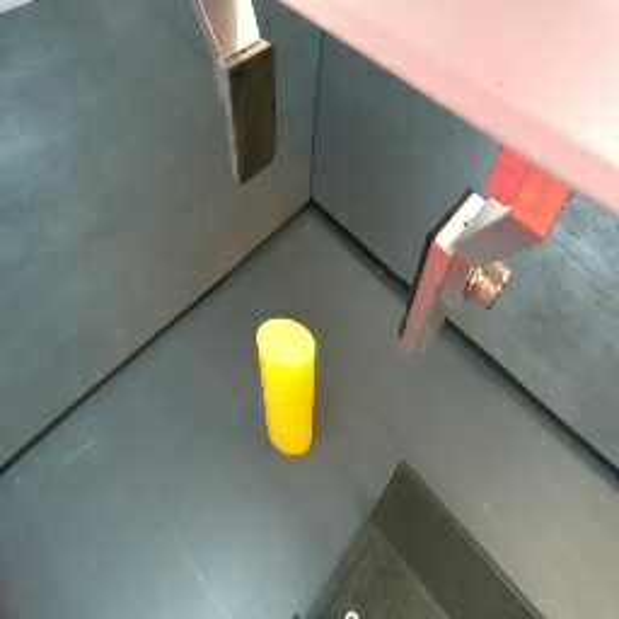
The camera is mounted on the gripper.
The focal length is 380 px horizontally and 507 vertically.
From the viewpoint of this photo, the spot at (230,320) is 34.8 centimetres away.
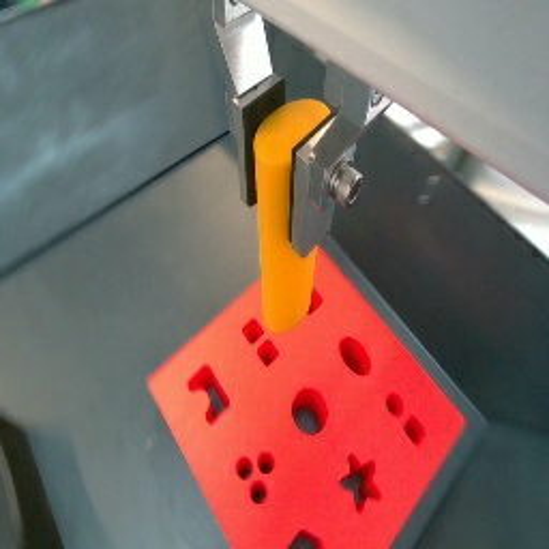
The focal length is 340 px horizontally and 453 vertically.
From the viewpoint of this photo, the spot at (127,294) is 43.5 centimetres away.
